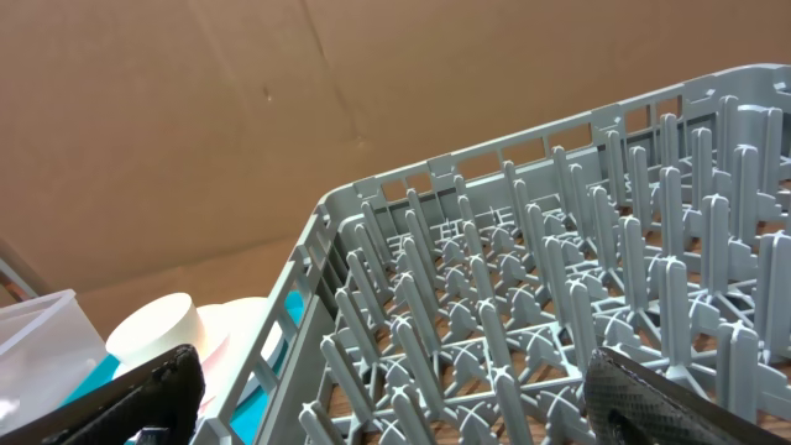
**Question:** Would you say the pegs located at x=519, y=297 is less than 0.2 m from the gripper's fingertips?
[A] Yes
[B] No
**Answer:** [B] No

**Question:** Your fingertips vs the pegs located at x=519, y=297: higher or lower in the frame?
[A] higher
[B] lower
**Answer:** [B] lower

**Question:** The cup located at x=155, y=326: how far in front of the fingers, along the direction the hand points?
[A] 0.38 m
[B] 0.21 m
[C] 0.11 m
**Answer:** [B] 0.21 m

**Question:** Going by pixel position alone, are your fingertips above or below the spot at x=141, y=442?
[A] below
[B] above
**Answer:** [B] above

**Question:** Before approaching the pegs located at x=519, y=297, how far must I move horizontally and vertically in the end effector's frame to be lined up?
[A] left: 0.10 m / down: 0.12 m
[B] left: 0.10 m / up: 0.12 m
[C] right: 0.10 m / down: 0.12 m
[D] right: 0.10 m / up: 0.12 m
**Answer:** [C] right: 0.10 m / down: 0.12 m

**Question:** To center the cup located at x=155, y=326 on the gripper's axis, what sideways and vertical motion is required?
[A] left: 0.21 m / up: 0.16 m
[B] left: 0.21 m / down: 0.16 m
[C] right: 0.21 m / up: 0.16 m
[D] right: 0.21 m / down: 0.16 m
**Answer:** [B] left: 0.21 m / down: 0.16 m

